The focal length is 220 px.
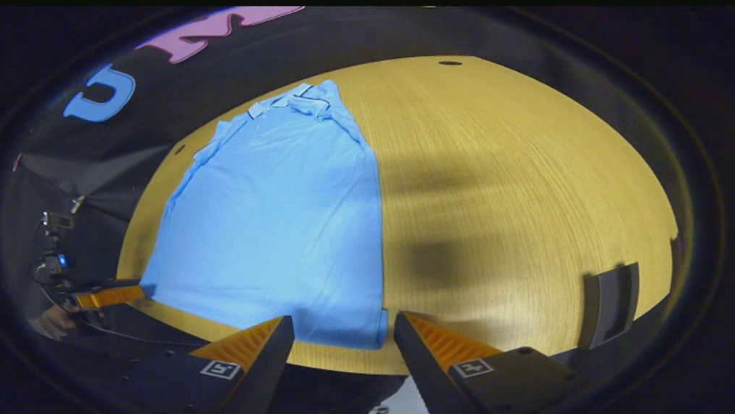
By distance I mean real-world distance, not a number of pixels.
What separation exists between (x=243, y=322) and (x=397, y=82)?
481mm

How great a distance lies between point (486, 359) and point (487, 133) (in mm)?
260

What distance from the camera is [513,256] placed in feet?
0.47

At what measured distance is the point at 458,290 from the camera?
14.2cm

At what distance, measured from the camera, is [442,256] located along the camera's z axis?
6.30 inches

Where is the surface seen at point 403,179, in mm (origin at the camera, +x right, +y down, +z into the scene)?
(34, -30, 208)

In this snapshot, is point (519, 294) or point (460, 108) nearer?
point (519, 294)

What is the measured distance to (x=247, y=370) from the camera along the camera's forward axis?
56mm

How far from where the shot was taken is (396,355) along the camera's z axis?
0.417 feet

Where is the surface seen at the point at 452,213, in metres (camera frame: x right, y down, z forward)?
(0.073, 0.003, 0.178)

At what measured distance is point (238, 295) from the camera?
0.580 feet

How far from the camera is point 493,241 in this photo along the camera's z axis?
0.16 m

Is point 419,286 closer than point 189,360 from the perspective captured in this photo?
No

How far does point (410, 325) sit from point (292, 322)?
8.7cm

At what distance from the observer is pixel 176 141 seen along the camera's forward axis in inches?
20.73

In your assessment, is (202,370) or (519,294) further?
(519,294)

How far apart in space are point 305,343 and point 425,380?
11.4 centimetres
